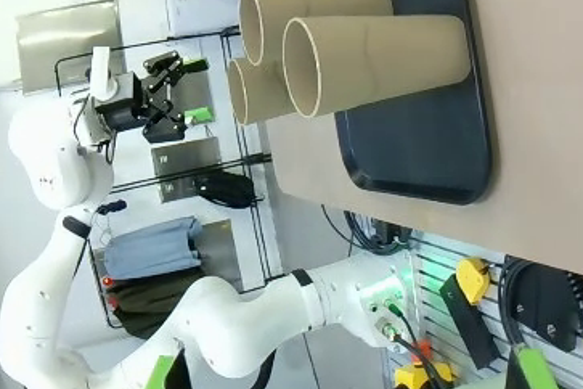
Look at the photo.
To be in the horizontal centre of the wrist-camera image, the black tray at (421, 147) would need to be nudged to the left.
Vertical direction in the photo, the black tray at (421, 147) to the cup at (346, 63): up.
